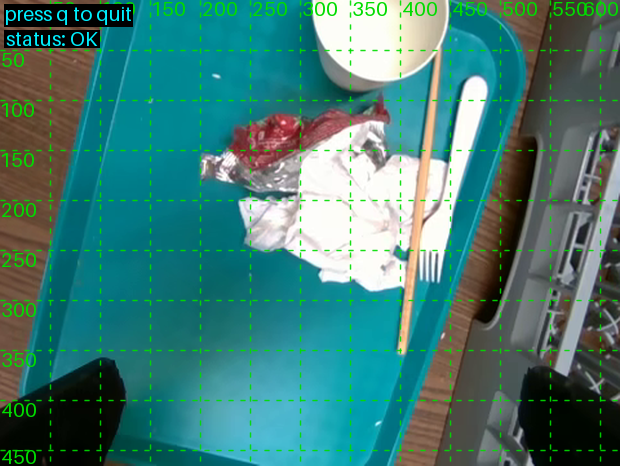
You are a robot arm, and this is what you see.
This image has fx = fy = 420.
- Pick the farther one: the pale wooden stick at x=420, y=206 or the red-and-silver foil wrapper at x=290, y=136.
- the pale wooden stick
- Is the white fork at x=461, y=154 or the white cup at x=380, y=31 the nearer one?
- the white cup
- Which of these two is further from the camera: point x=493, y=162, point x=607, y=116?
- point x=493, y=162
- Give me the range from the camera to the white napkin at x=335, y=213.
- around 29.1 cm
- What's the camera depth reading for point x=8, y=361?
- around 33.6 cm
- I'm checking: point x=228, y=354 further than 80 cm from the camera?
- no
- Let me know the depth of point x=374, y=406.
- around 35.1 cm
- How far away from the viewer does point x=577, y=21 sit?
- around 28.2 cm
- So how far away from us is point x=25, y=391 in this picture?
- around 32.2 cm
